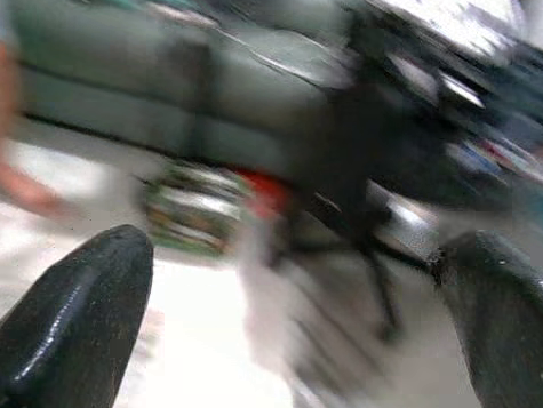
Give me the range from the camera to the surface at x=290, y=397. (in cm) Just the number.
92.5

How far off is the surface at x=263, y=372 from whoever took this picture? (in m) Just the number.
0.955

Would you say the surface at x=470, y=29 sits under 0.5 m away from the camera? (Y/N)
N

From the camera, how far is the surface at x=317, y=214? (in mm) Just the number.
946

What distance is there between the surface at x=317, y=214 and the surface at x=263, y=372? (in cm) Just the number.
34.9

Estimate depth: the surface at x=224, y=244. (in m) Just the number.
1.146

